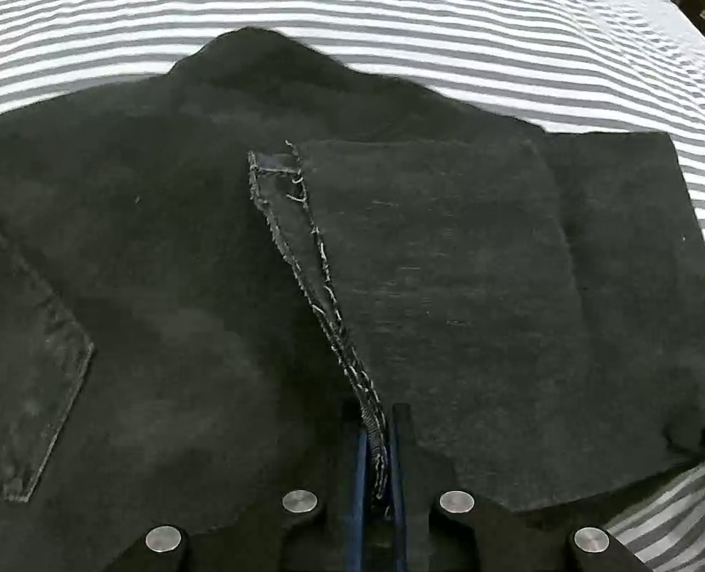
Farther one, the point at column 55, row 274 or the point at column 39, row 536?
Answer:
the point at column 55, row 274
What's the as-the-crow-flies distance from the point at column 215, row 479 to the point at column 177, row 83 (centimetres)? Roughly is fine.
Answer:
17 centimeters
Guess how far the point at column 439, row 432 is from the lens. (Unit: centimetres) Roughly is fine.
Answer:
14 centimeters
How far is the point at column 177, row 83 from me, looking through this camera (centimetres)? Roughly is fine.
Answer:
18 centimeters
Is distance camera to the point at column 678, row 425 smaller than 30 centimeters?
Answer:
yes
